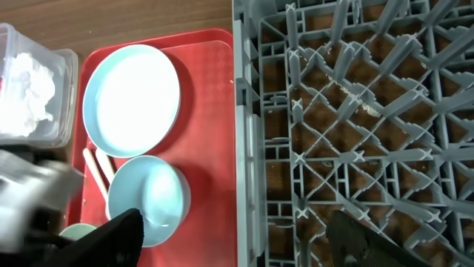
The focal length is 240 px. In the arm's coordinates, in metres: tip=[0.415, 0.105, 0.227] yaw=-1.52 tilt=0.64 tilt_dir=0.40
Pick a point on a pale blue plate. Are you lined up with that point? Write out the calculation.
Pale blue plate: at (132, 92)
Going straight down, the gripper lands at: (279, 187)
Gap right in the image ≈ -0.239 m
Gap up in the image ≈ 0.150 m
Image right, in the arm's axes = (cos(yaw), sin(yaw)) = (cos(-1.52), sin(-1.52)) = (0.051, -0.999)
Image up, in the arm's axes = (-sin(yaw), cos(yaw)) = (0.999, 0.051)
Move = gap right × image right + gap up × image up = -0.239 × (0.051, -0.999) + 0.150 × (0.999, 0.051) = (0.138, 0.246) m
New position = tip + move = (0.415, 0.105) + (0.138, 0.246) = (0.553, 0.351) m
Distance to move = √(0.138² + 0.246²) = 0.282 m
Lined up (within 0.02 m)? 0.282 ≥ 0.02, so no
